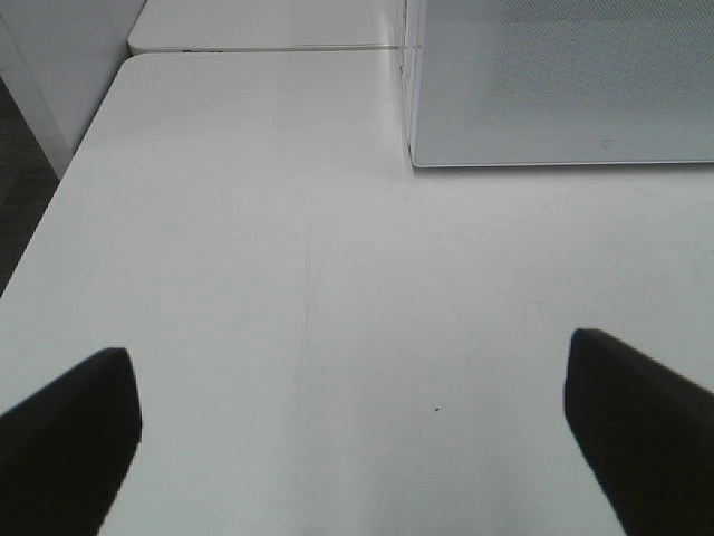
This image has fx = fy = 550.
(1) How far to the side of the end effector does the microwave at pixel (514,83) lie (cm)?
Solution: 13.1 centimetres right.
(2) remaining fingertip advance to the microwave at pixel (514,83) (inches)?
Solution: 13.7 inches.
